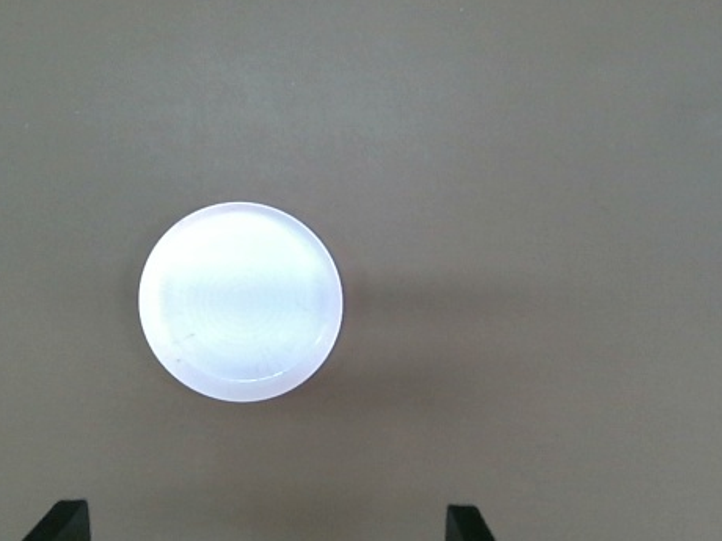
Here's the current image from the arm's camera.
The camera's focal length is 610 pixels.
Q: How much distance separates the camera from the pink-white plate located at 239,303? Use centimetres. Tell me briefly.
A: 55.1 centimetres.
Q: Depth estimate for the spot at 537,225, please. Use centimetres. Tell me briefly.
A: 57.2 centimetres, roughly.
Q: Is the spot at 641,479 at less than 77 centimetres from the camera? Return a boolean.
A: True
